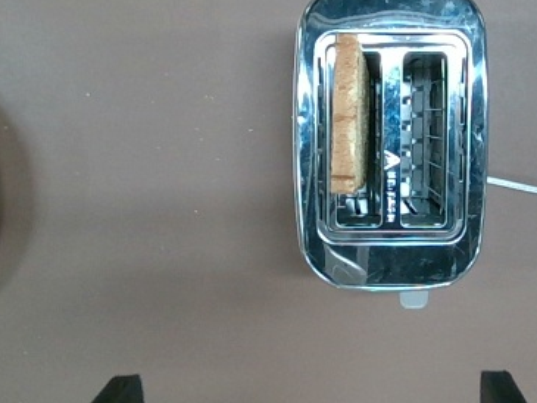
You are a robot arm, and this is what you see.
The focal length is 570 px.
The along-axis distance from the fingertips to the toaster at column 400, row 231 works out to 30.0 cm.
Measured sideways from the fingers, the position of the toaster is 5.4 cm to the right.
